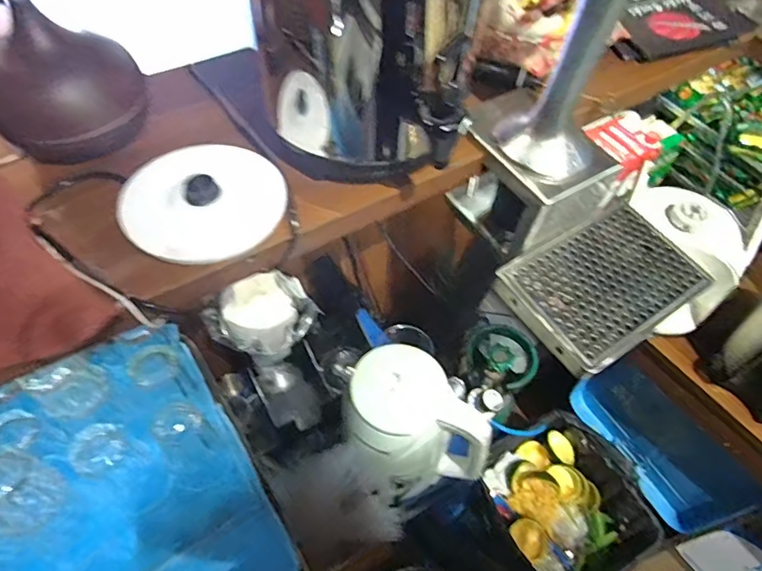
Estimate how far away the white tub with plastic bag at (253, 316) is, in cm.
80.6
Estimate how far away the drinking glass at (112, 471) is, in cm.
62.0
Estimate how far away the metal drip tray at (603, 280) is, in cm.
61.1
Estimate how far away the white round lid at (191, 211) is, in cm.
51.0
